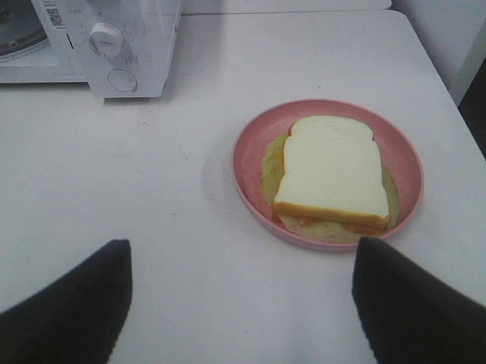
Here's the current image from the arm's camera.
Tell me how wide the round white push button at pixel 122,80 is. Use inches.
1.4 inches

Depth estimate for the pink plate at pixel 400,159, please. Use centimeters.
43.3 centimeters

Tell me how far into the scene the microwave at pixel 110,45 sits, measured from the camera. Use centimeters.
44.2 centimeters

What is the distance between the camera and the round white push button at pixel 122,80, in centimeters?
50.0 centimeters

